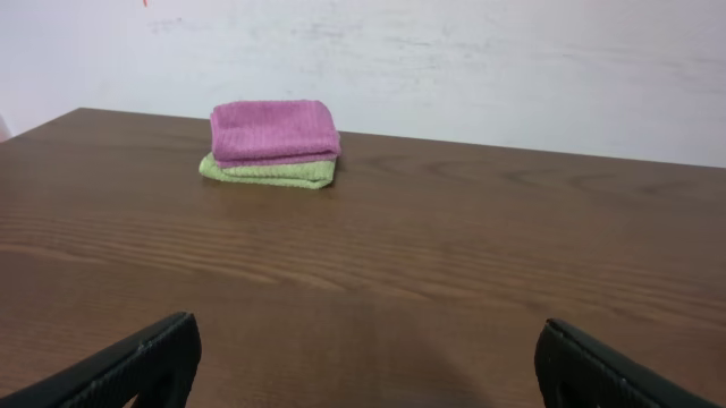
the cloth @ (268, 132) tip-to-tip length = 15.1 cm.
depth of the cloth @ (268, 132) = 46.9 cm.
